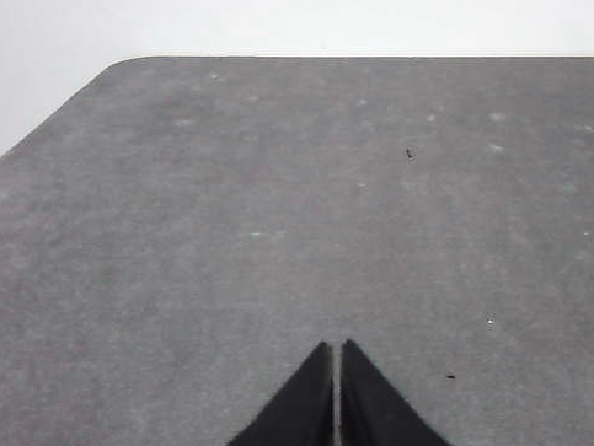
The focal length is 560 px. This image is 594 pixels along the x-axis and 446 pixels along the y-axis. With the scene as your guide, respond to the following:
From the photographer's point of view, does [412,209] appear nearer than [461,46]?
Yes

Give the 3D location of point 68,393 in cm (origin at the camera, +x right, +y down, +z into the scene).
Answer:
(-10.6, 8.0, 27.0)

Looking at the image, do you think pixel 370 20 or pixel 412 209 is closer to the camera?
pixel 412 209

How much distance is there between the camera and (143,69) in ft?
2.244

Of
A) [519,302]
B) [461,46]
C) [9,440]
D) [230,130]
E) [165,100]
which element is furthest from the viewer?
[461,46]

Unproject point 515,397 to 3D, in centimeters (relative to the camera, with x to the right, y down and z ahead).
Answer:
(10.1, 8.1, 25.2)

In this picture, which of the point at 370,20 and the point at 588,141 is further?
the point at 370,20

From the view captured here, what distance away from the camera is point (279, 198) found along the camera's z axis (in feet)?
1.359

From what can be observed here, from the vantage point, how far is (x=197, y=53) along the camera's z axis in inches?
28.00

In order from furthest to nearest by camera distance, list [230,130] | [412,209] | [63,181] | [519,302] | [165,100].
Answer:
[165,100], [230,130], [63,181], [412,209], [519,302]

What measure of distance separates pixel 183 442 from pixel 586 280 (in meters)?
0.238

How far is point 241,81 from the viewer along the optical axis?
2.081 feet

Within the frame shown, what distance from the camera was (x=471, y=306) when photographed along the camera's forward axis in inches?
12.01

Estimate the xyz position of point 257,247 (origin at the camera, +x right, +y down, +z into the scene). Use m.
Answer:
(-0.025, 0.016, 0.362)

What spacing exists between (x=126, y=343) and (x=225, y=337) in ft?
0.166

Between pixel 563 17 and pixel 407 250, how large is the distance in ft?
1.543

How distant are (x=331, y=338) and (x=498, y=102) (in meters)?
0.377

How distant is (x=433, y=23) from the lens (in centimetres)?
66.8

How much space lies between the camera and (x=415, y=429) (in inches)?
3.27

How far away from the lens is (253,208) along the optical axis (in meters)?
0.404

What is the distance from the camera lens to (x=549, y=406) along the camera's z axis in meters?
0.247

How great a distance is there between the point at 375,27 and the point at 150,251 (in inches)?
17.49

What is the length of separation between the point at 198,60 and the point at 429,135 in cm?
34.0
